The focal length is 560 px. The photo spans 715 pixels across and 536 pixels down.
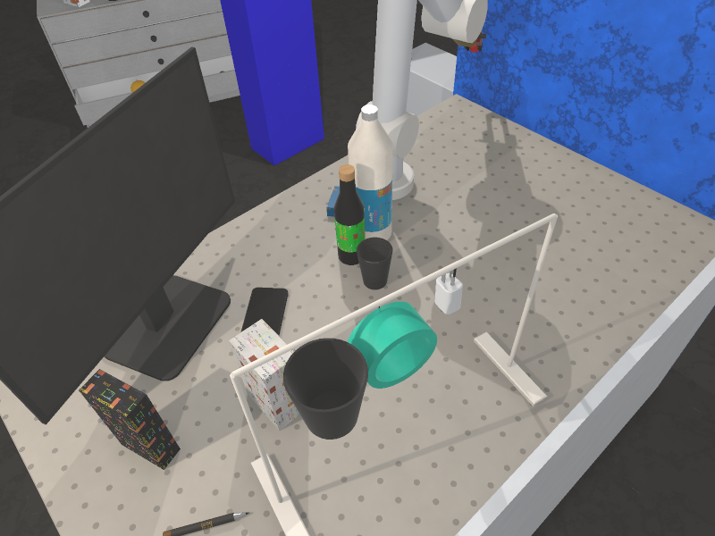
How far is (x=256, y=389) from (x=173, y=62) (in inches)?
21.53

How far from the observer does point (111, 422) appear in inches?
33.26

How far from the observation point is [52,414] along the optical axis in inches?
33.87

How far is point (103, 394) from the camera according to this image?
79.1 cm

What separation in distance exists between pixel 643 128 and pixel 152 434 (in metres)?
1.18

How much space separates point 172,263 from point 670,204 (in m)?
1.10

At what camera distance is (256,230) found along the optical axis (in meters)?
1.27

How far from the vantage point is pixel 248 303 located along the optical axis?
1117mm

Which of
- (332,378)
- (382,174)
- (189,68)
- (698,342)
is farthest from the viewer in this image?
(698,342)

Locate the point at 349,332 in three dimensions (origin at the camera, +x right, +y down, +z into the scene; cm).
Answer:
(-1.6, 12.4, 106.9)

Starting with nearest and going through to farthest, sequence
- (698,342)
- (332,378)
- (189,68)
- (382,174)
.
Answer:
(332,378) → (189,68) → (382,174) → (698,342)

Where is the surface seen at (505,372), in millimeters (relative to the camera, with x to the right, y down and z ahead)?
(262, 184, 986)

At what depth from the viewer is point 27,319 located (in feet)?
2.52

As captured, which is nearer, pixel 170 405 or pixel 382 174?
pixel 170 405

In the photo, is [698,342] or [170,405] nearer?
[170,405]

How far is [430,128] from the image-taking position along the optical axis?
1520 mm

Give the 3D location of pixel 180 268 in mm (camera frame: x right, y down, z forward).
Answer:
(-380, 1, 1198)

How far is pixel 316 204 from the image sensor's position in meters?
1.32

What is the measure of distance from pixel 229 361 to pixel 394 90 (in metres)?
0.64

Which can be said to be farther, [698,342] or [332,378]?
[698,342]

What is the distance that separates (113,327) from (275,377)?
312 mm

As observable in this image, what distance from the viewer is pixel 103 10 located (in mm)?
2366

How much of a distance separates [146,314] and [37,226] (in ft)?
1.08
